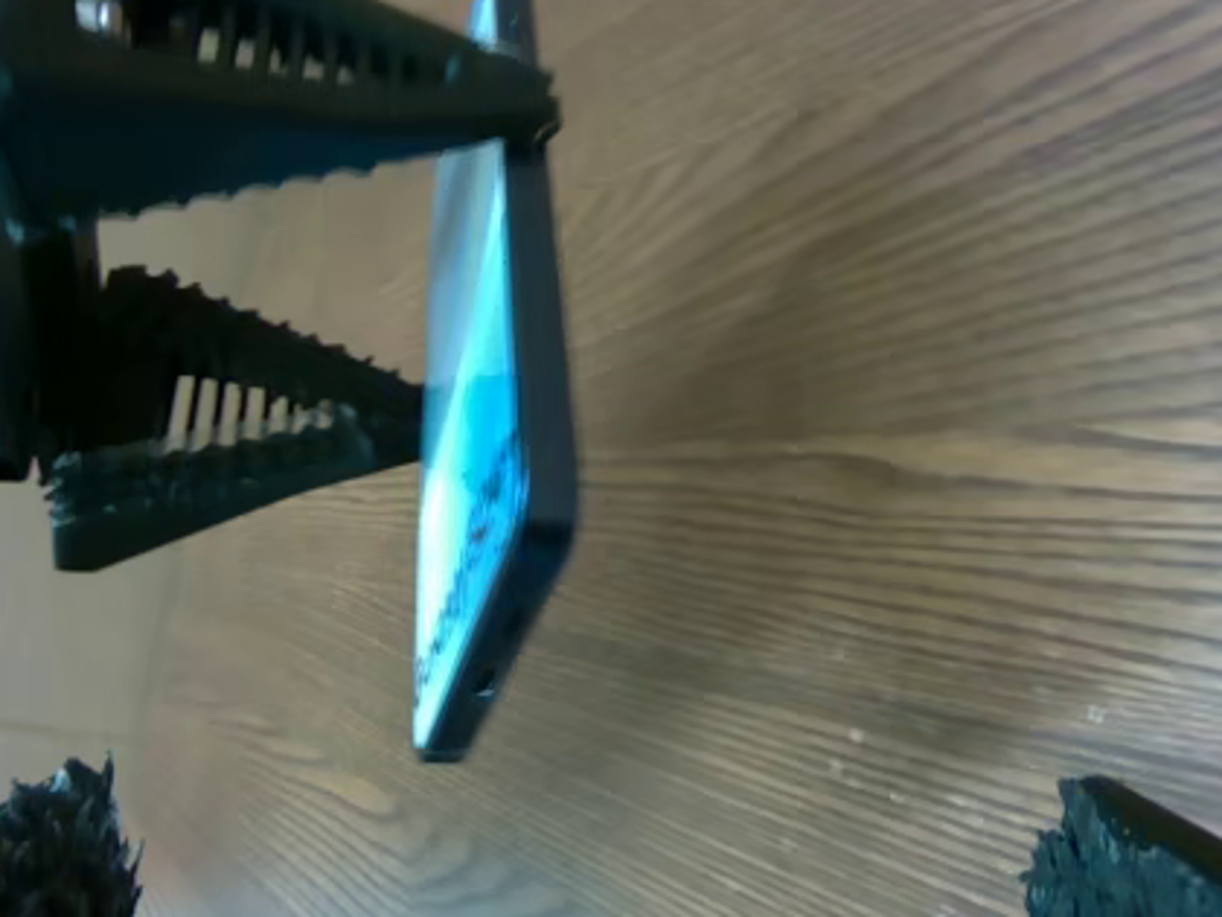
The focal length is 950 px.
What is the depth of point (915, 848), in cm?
23.6
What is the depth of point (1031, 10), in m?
0.265
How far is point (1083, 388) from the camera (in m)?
0.229
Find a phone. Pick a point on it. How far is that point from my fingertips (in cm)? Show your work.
Where the fingertips would meet: pixel (600, 822), depth ≈ 9.5 cm
Phone: pixel (498, 507), depth ≈ 11.6 cm
Ahead = object depth - fingertip depth = 11.6 - 9.5 = 2.1 cm
Right of the fingertips ≈ -1.2 cm
Down from the fingertips ≈ -3.1 cm
Total distance = sqrt(ahead^2 + right^2 + down^2) = sqrt(2.1^2 + (-1.2)^2 + (-3.1)^2) = 3.9 cm
